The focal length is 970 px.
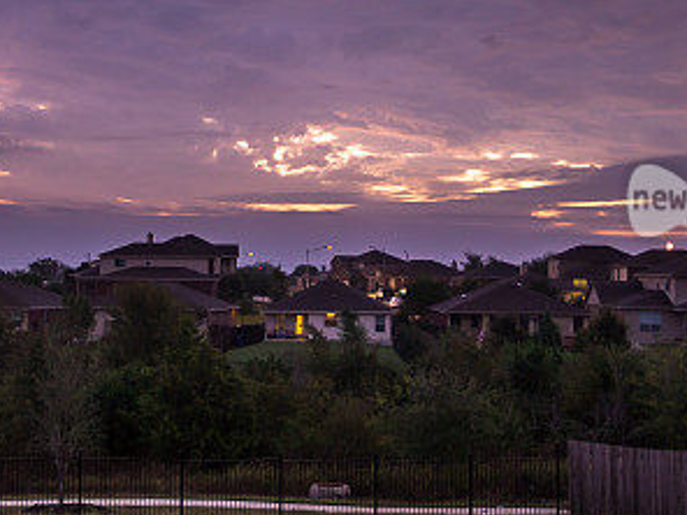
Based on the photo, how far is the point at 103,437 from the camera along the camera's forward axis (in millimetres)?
35151

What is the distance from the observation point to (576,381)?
36.9m

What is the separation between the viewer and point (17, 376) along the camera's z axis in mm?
37809

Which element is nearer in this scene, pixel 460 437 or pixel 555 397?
pixel 460 437

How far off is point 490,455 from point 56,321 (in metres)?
22.3

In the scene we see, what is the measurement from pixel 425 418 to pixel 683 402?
816cm

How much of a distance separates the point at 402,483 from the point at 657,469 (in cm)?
745

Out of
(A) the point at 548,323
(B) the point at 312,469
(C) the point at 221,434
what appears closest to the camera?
(B) the point at 312,469

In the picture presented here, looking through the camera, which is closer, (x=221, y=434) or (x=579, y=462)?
(x=579, y=462)

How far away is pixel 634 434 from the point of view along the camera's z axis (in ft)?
110

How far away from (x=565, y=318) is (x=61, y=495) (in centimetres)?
5282

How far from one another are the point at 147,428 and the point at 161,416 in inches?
26.3

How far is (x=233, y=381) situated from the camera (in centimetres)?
3650

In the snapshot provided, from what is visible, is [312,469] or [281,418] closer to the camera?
[312,469]

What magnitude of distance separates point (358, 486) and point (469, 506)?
18.2 feet

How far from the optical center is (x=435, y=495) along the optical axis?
27.3 m

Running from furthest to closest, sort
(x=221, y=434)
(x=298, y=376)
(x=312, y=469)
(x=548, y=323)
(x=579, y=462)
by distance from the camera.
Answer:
(x=548, y=323)
(x=298, y=376)
(x=221, y=434)
(x=312, y=469)
(x=579, y=462)

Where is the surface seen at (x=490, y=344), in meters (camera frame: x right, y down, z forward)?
(7.31, 4.45, 51.51)

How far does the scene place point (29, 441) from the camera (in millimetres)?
34818

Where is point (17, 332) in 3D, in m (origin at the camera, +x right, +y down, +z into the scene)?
(-15.21, 3.58, 43.58)

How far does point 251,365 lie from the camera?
43.3 m

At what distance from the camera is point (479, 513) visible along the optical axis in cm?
2468

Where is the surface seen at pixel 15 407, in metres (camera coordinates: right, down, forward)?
(-12.51, 5.74, 35.74)
